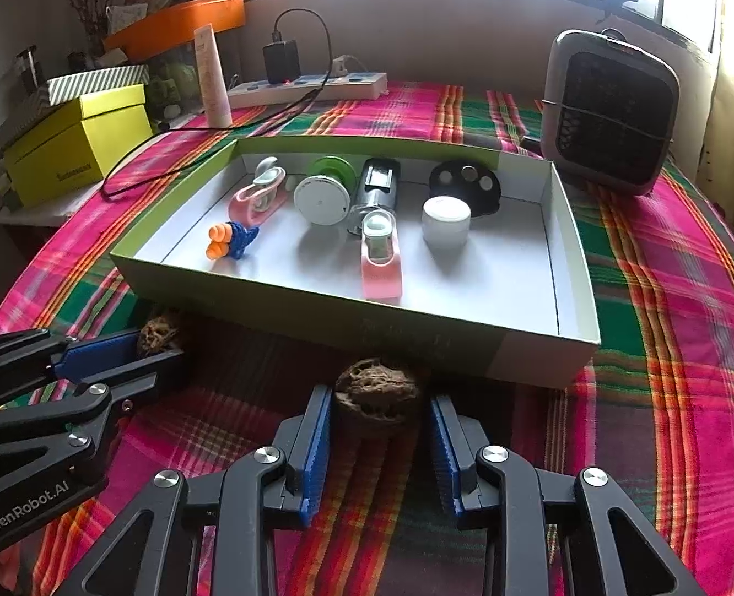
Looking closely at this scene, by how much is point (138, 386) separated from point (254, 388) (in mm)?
51

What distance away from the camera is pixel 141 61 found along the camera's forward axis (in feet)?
1.298

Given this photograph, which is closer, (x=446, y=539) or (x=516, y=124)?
(x=446, y=539)

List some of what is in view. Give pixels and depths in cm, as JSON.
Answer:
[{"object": "white jar", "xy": [446, 220], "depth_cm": 17.3}, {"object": "power strip", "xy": [307, 87], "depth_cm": 39.9}, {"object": "black disc", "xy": [464, 184], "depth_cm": 19.8}, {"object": "grey fan", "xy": [610, 112], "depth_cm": 18.3}]

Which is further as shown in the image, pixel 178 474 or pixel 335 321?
pixel 335 321

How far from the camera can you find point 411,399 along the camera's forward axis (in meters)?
0.105

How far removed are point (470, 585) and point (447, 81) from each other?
25.36 inches

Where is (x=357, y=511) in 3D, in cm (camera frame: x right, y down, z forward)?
(-0.4, 7.5, 10.3)

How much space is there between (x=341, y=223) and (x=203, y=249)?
0.304 feet

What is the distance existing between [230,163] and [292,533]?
0.254m

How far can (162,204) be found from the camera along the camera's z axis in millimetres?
185

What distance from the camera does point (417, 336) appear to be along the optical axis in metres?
0.122

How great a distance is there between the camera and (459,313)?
15.5 cm

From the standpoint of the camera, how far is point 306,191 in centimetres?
18.8

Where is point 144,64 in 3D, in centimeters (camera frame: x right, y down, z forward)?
(-40.8, -42.6, 40.3)

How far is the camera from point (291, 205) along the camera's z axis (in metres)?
0.224

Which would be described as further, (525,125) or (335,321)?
(525,125)

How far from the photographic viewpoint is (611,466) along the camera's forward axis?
9.9 centimetres
